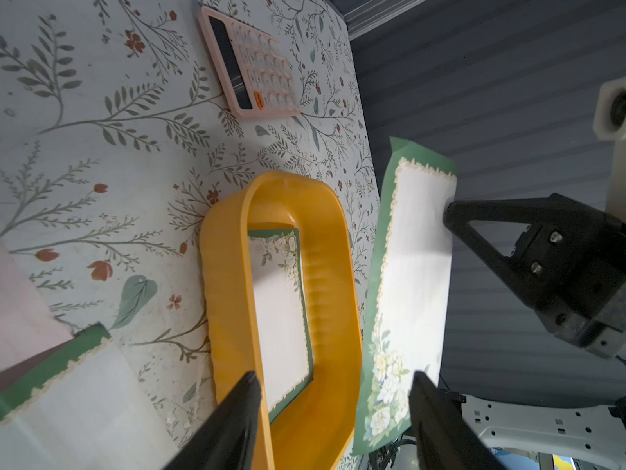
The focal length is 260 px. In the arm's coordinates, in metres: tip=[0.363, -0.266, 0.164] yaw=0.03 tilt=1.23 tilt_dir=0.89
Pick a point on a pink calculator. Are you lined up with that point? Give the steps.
Pink calculator: at (251, 67)
Going straight down, the gripper lands at: (126, 364)
Gap right in the picture: about 0.046 m
Gap up in the picture: about 0.259 m
Picture right, in the arm's axes = (cos(yaw), sin(yaw)) = (cos(0.03), sin(0.03)) = (1.000, 0.030)
Picture up, in the arm's axes = (-sin(yaw), cos(yaw)) = (-0.030, 1.000)
Move = gap right * picture right + gap up * picture up = 0.046 * (1.000, 0.030) + 0.259 * (-0.030, 1.000) = (0.038, 0.260) m
Target = tip + move = (0.363, -0.266) + (0.038, 0.260) = (0.401, -0.006) m
Distance to move = sqrt(0.038^2 + 0.260^2) = 0.263 m
Lined up (within 0.02 m)? 0.263 >= 0.02, so no
